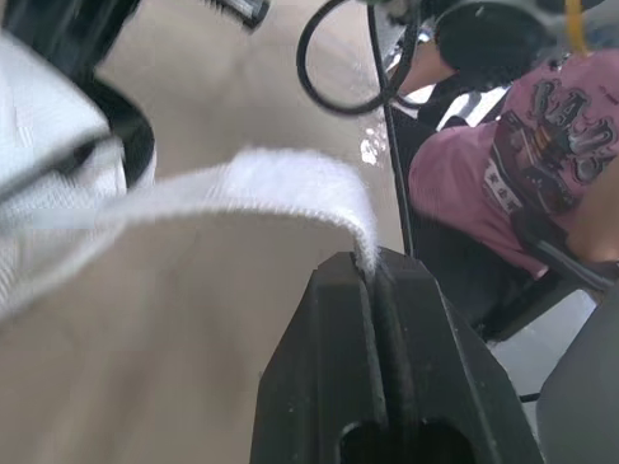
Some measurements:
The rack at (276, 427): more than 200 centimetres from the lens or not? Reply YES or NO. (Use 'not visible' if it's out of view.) not visible
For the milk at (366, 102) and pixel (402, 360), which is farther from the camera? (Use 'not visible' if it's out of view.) not visible
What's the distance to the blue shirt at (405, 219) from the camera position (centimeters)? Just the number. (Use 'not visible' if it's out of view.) not visible
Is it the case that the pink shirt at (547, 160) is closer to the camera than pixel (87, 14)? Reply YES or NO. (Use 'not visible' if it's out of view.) NO
